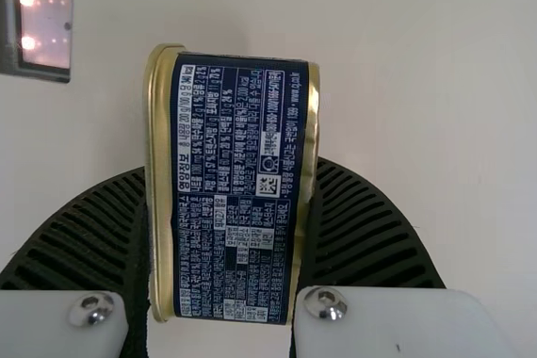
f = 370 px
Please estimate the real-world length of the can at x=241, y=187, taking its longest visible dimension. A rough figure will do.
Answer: 8 cm
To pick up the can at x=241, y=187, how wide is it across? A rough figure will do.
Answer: 5 cm
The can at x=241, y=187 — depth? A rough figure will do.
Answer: 10 cm
